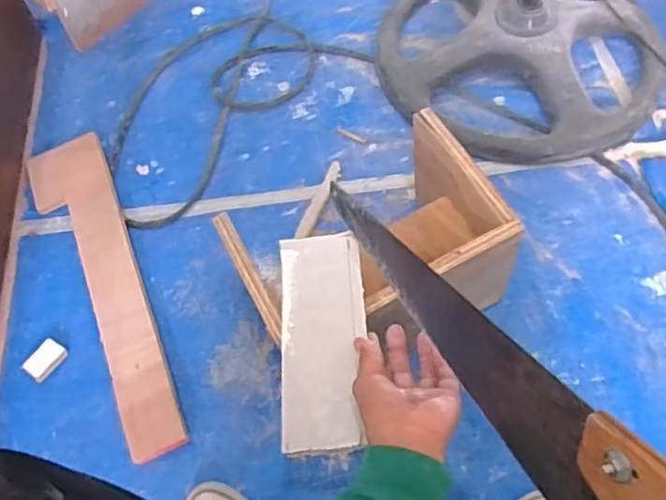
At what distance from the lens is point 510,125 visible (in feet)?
3.505

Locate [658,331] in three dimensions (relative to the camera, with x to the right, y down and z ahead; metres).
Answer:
(0.438, 0.109, 0.869)

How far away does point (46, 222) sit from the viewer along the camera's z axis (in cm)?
100.7

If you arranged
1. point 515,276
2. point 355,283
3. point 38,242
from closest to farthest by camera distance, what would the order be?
point 355,283, point 515,276, point 38,242

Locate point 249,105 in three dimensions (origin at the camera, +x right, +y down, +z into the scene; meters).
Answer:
(-0.142, -0.245, 1.100)

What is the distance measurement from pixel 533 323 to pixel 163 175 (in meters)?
0.612

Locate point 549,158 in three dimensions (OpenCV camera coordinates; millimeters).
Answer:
(330, -140, 989)

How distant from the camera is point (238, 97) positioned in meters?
1.103

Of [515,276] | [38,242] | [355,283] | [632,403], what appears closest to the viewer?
[355,283]

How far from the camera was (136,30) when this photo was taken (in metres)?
1.180

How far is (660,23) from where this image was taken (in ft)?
3.695

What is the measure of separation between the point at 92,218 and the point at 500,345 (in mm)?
721

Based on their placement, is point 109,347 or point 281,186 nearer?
point 109,347

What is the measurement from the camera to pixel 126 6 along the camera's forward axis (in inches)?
47.01

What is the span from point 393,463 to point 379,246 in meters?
0.200

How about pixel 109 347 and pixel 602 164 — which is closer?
pixel 109 347

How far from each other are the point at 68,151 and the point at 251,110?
0.991ft

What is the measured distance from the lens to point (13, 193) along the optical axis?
0.999 metres

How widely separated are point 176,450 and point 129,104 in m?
0.605

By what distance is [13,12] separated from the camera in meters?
1.073

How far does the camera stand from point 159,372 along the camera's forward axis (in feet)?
2.815

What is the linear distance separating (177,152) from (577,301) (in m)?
0.662

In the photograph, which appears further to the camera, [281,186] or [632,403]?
[281,186]
